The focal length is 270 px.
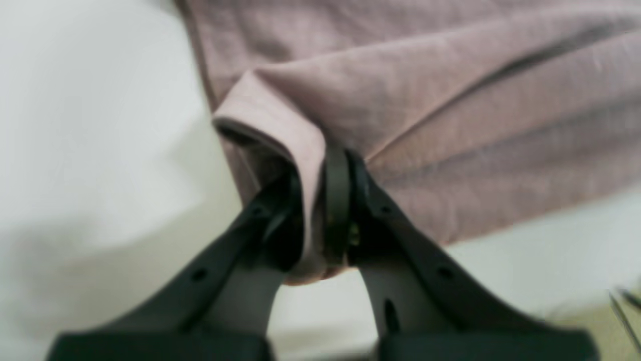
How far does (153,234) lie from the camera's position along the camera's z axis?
0.14 metres

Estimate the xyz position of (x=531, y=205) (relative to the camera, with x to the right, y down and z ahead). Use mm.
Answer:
(89, 10, 117)

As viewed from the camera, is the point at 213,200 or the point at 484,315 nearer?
the point at 484,315

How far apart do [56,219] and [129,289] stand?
0.06 meters

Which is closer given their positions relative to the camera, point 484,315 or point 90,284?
point 484,315

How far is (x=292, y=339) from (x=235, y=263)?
0.10 m

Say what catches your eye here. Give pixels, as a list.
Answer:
- T-shirt (450,101)

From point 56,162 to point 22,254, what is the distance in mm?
67

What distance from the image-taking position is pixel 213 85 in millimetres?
122

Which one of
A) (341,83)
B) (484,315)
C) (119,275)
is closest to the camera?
(484,315)

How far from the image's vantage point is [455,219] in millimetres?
118

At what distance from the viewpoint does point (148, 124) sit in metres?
0.13

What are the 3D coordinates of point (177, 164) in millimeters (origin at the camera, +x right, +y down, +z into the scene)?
(-72, -9, 131)

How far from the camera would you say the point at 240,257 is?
6.8 centimetres

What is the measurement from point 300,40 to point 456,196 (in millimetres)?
96

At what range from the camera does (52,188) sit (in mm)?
144

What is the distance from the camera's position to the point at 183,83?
0.12 metres

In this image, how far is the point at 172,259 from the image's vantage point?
0.461 ft
